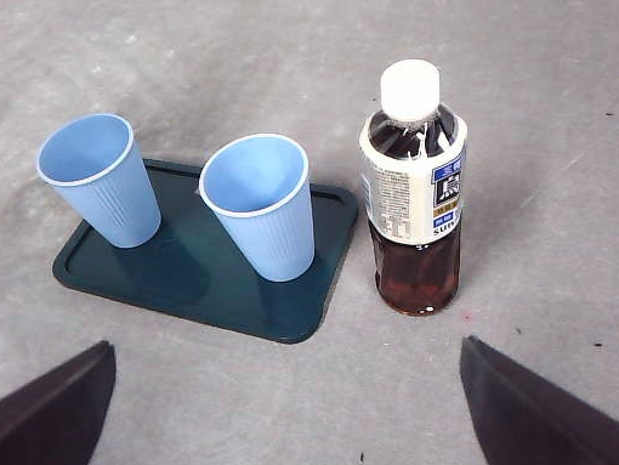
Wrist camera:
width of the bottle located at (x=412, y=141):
5.9 cm.
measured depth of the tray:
49.3 cm.
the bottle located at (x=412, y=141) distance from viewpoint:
29.8 cm.
